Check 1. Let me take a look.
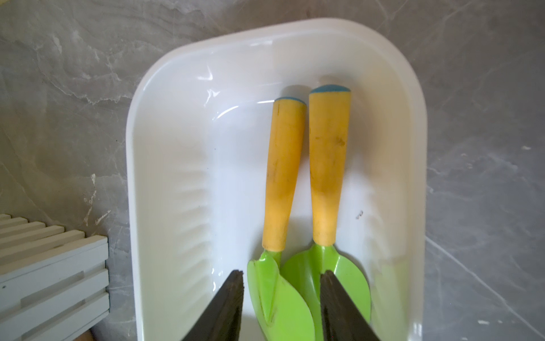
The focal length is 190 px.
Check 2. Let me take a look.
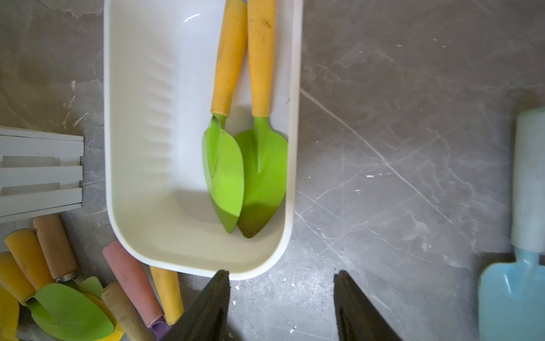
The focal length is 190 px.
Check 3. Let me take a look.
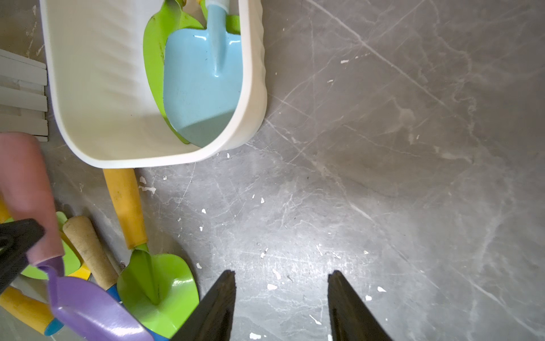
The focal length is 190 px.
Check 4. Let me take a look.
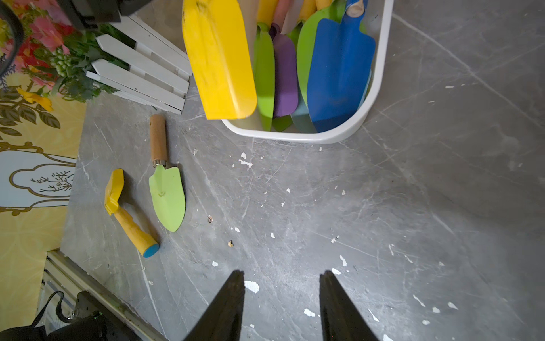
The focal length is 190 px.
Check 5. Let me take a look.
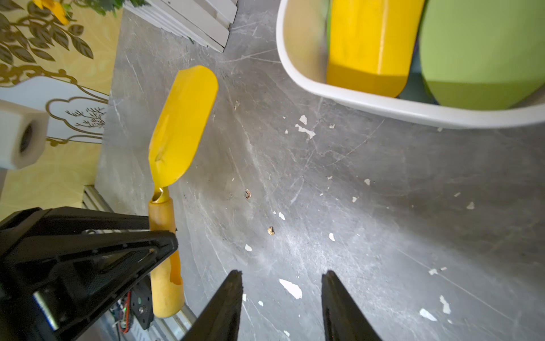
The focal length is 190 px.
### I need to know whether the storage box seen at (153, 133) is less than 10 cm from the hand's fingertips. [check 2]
Nope

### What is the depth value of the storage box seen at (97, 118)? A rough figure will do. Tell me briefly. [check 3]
Roughly 17 cm.

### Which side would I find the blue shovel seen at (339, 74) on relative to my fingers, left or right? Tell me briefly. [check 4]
Right, judging by the image.

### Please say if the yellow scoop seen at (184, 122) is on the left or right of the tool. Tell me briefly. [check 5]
Left, that's it.

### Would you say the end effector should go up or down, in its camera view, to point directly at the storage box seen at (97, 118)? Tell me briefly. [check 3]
Go up.

